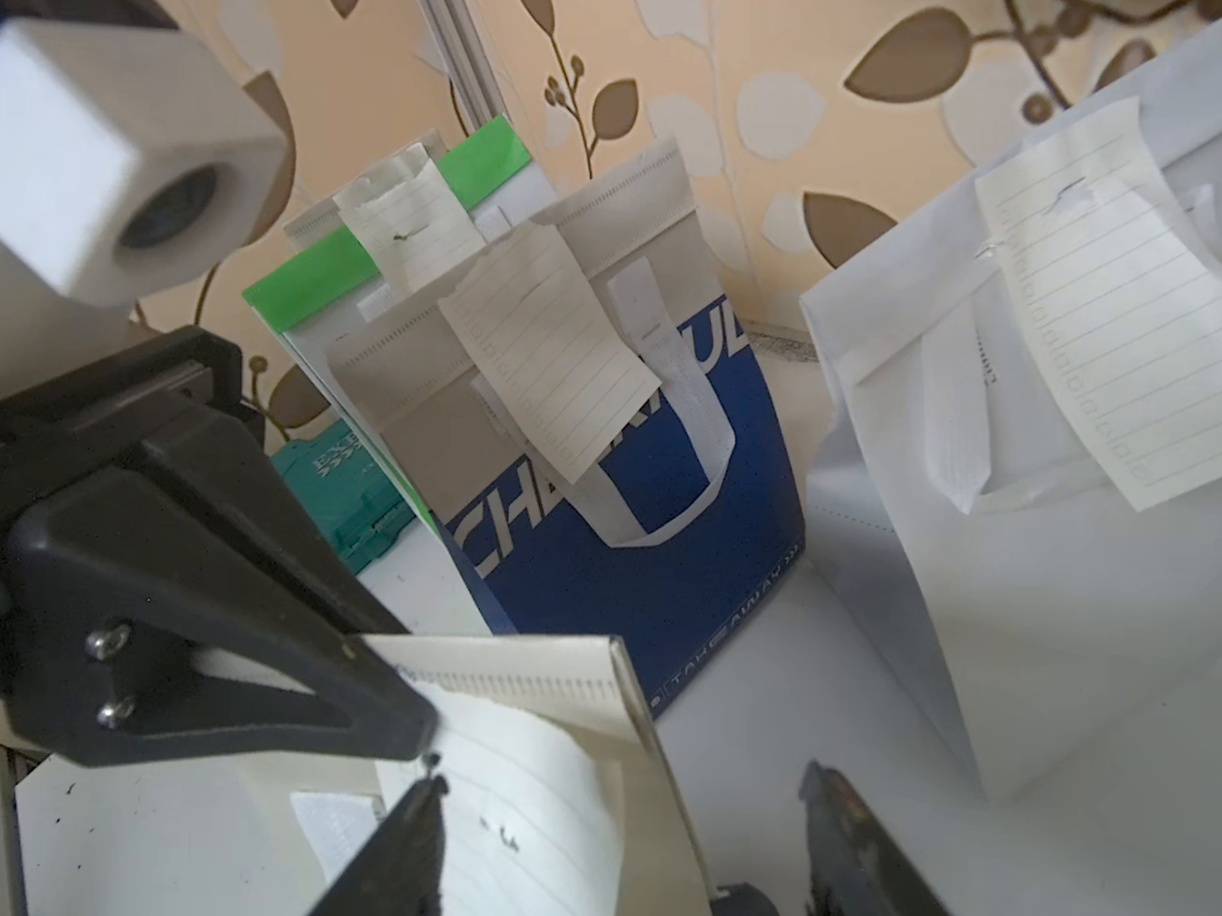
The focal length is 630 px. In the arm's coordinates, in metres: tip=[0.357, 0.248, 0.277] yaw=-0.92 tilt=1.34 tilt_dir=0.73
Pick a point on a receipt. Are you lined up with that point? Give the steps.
Receipt: at (1183, 393)
Going straight down, the gripper lands: below the picture
Error right in the picture ~ 0.185 m
Error up in the picture ~ 0.152 m
Picture right, in the arm's axes = (cos(yaw), sin(yaw)) = (cos(-0.92), sin(-0.92)) = (0.606, -0.796)
Picture up, in the arm's axes = (-sin(yaw), cos(yaw)) = (0.796, 0.606)
Move = error right * picture right + error up * picture up = 0.185 * (0.606, -0.796) + 0.152 * (0.796, 0.606) = (0.233, -0.055) m
Target = tip + move = (0.357, 0.248) + (0.233, -0.055) = (0.590, 0.193) m
Length of the move = sqrt(0.233**2 + (-0.055)**2) = 0.239 m
Lined up (within 0.02 m)? 0.239 >= 0.02, so no
